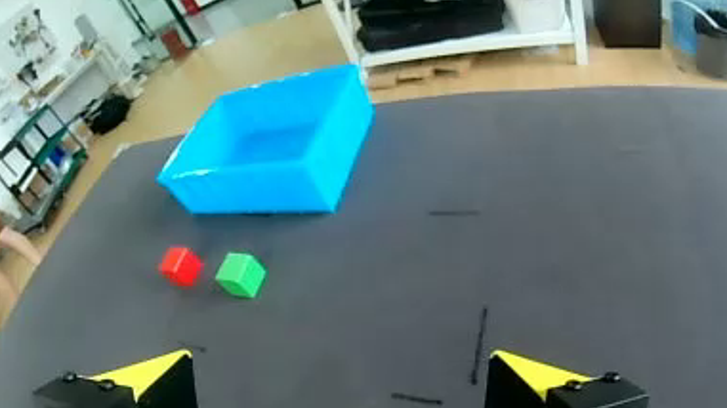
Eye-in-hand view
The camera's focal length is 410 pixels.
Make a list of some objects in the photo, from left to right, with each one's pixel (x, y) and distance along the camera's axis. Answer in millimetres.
- black bag: [103, 115]; 3442 mm
- red cube: [180, 265]; 404 mm
- green cube: [239, 275]; 358 mm
- blue plastic bin: [292, 143]; 515 mm
- white metal shelf: [506, 39]; 1574 mm

